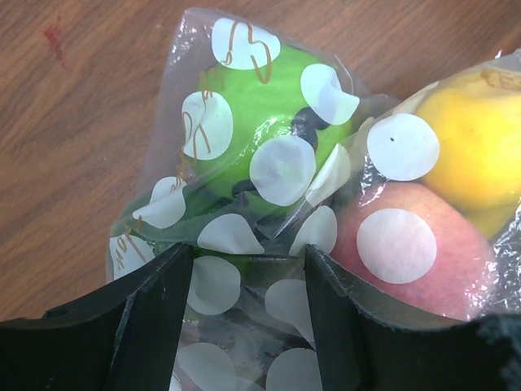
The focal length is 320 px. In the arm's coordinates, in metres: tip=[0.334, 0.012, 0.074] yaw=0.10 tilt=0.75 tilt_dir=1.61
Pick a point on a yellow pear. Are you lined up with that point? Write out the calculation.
Yellow pear: pixel (473, 114)
Where the gripper would land if lowered straight down: (248, 250)
Error right in the image ≈ 0.099 m
Error up in the image ≈ 0.061 m
Image right, in the arm's axes = (cos(yaw), sin(yaw)) = (cos(0.10), sin(0.10)) = (0.995, 0.100)
Image up, in the arm's axes = (-sin(yaw), cos(yaw)) = (-0.100, 0.995)
Move = error right * image right + error up * image up = 0.099 * (0.995, 0.100) + 0.061 * (-0.100, 0.995) = (0.092, 0.071) m
Target = tip + move = (0.334, 0.012) + (0.092, 0.071) = (0.426, 0.083) m
Distance to move = sqrt(0.092^2 + 0.071^2) = 0.116 m
Lined up (within 0.02 m)? 0.116 >= 0.02, so no
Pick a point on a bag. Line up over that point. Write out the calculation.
Bag: pixel (247, 164)
Where the gripper would land if lowered straight down: (248, 250)
Error right in the image ≈ -0.001 m
Error up in the image ≈ 0.039 m
Image right, in the arm's axes = (cos(yaw), sin(yaw)) = (cos(0.10), sin(0.10)) = (0.995, 0.100)
Image up, in the arm's axes = (-sin(yaw), cos(yaw)) = (-0.100, 0.995)
Move = error right * image right + error up * image up = -0.001 * (0.995, 0.100) + 0.039 * (-0.100, 0.995) = (-0.005, 0.039) m
Target = tip + move = (0.334, 0.012) + (-0.005, 0.039) = (0.329, 0.051) m
Distance to move = sqrt((-0.005)^2 + 0.039^2) = 0.039 m
Already lined up (within 0.02 m)? 0.039 >= 0.02, so no
